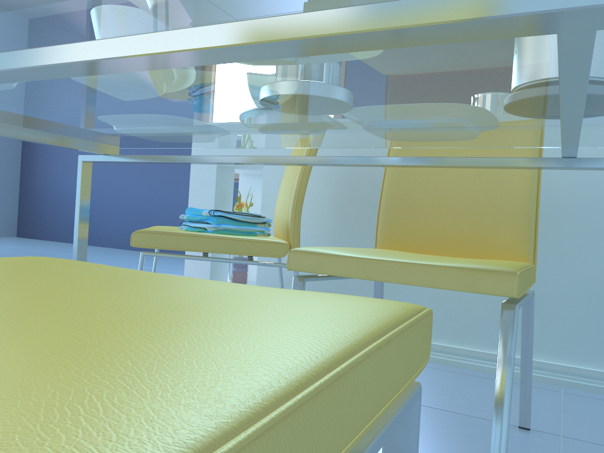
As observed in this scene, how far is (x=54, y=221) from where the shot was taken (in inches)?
225

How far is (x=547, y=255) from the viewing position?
1531 mm

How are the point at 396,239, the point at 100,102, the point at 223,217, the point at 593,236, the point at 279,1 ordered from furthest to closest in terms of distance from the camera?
the point at 593,236 > the point at 223,217 > the point at 396,239 > the point at 100,102 > the point at 279,1

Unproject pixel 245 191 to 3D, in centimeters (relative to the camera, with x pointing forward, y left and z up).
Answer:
(243, 26, 16)

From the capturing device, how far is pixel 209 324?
0.26m

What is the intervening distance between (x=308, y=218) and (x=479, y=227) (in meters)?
0.82

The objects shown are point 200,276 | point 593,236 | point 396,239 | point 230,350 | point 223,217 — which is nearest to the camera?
point 230,350

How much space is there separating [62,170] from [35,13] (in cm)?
581

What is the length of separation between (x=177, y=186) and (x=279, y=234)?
140 inches

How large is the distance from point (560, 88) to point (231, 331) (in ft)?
1.14

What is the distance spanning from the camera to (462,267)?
2.59 ft

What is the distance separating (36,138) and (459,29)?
3.33 ft

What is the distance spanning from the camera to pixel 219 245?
1288mm

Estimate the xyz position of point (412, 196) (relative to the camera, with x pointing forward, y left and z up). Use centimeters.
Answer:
(123, -26, 7)

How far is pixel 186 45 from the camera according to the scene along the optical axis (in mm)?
340

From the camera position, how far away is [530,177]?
1.11 meters

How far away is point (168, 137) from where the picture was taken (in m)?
1.04

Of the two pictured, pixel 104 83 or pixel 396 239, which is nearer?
pixel 104 83

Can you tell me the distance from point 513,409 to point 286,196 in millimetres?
819

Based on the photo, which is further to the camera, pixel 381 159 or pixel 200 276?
pixel 200 276

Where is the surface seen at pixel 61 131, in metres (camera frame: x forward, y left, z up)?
(1.06, 0.49, 0.19)

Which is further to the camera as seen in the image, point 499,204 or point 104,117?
point 499,204

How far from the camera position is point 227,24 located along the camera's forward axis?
1.07 feet
